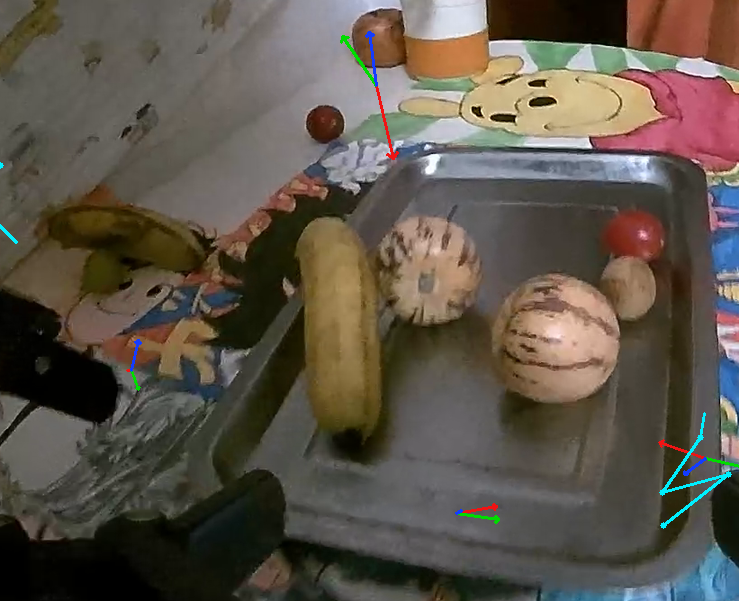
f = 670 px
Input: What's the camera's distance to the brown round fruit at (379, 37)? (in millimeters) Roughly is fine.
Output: 649 mm
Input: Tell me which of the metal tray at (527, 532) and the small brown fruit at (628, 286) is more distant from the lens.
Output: the small brown fruit
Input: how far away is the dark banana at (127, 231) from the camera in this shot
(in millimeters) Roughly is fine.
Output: 403 mm
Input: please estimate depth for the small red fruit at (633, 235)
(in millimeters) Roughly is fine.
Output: 324 mm
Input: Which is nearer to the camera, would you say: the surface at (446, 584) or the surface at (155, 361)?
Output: the surface at (446, 584)
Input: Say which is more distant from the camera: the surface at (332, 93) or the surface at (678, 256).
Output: the surface at (332, 93)
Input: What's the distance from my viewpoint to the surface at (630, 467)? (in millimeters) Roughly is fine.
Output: 239 mm
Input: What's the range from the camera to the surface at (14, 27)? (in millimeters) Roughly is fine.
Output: 358 mm
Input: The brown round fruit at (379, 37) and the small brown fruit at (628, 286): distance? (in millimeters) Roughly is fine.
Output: 454 mm
